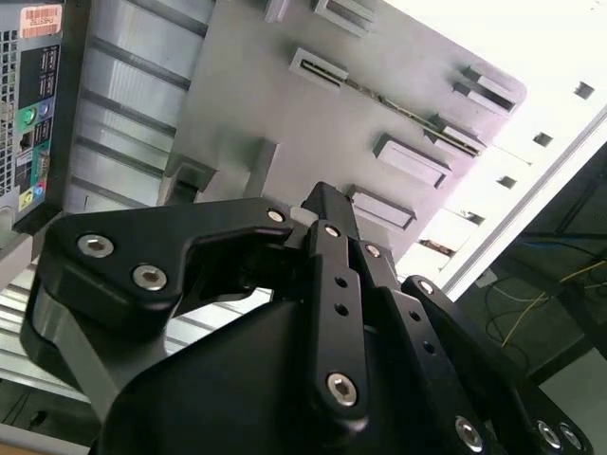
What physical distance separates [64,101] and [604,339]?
1454mm

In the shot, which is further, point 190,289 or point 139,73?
point 139,73

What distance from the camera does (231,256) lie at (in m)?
0.106

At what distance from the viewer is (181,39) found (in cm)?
25.7

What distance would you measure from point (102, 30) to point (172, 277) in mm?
255

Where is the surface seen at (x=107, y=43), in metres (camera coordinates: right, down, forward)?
(-0.136, -0.127, 0.260)

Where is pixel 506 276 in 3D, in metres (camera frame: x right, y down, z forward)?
(0.752, 0.190, 1.370)

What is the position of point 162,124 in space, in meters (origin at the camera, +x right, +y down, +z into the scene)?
(-0.108, -0.078, 0.290)

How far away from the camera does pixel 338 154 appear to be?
0.289 meters

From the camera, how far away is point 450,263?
13.80 inches

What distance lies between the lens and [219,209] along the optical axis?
0.107m

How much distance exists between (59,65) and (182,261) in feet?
0.815

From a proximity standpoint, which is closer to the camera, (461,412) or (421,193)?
(461,412)

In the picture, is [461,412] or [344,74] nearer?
[461,412]

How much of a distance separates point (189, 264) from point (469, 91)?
224 mm

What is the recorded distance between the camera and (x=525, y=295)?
1.439 m

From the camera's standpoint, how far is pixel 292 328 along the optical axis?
0.085 m

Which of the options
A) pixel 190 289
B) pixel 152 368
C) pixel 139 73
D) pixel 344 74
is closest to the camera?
pixel 152 368

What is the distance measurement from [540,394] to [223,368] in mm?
80

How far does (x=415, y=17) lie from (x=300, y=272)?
0.709 ft

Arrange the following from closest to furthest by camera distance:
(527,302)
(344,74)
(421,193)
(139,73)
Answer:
(344,74) → (139,73) → (421,193) → (527,302)

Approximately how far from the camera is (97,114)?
0.287 meters

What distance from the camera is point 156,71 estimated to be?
0.269m
